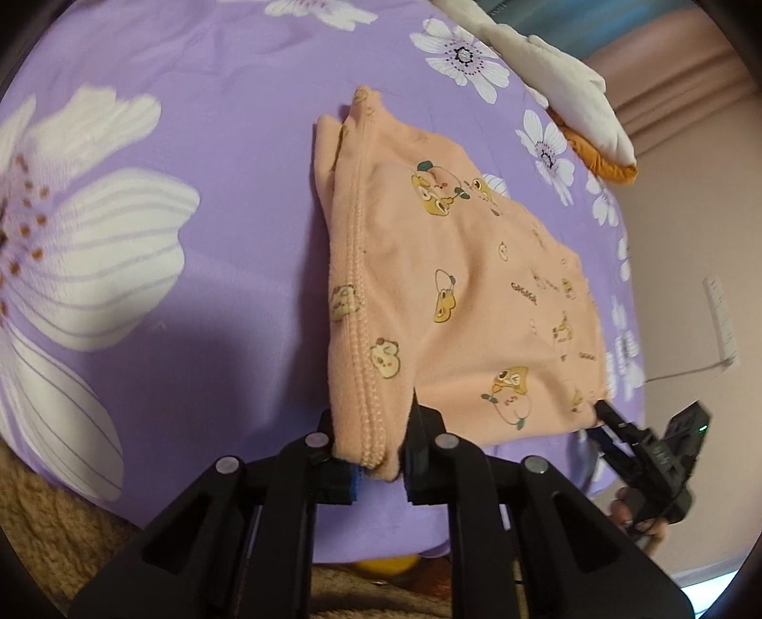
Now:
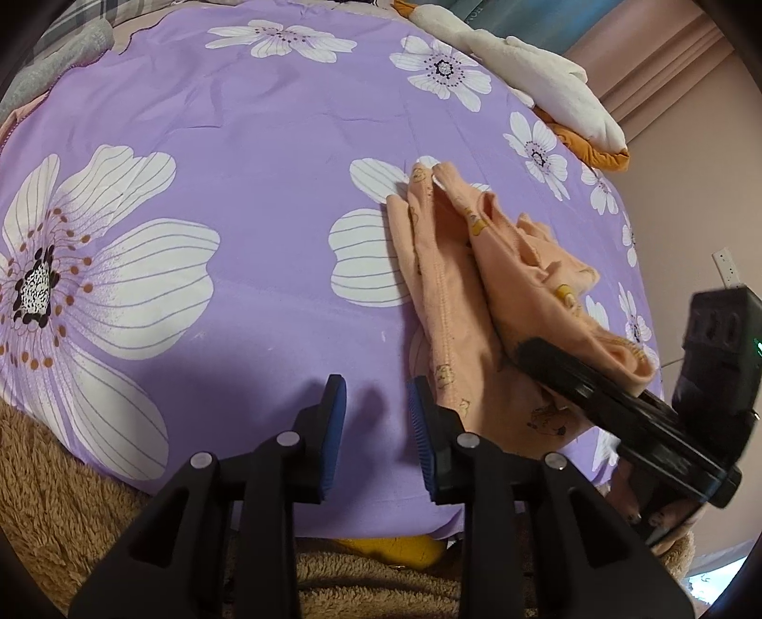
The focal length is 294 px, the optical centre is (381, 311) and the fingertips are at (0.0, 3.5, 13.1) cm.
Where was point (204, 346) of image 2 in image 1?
[165, 339]
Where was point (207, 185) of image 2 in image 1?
[193, 136]
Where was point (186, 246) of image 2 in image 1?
[158, 206]
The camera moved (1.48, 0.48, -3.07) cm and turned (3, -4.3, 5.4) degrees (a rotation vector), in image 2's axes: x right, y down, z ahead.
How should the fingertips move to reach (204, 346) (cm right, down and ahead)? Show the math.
Match in image 1: (165, 339)
Lens distortion: too large to triangulate
Depth ≈ 11.9 cm
Right of the camera ≈ -8.4 cm
Down from the camera ≈ 1.7 cm
Offset = (right, down, depth) - fingertips = (-8.4, 1.7, 11.9) - (0.0, 3.5, 13.1) = (-8.4, -1.8, -1.2) cm
Between the fingers? no
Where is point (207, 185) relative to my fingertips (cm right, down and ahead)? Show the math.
Match in image 1: (193, 136)
Lens distortion: too large to triangulate
Depth ≈ 15.1 cm
Right of the camera ≈ -11.2 cm
Down from the camera ≈ -8.1 cm
Offset = (right, down, depth) - fingertips = (-11.2, -8.1, 15.1) - (0.0, 3.5, 13.1) = (-11.2, -11.6, 2.0) cm
Between the fingers? no
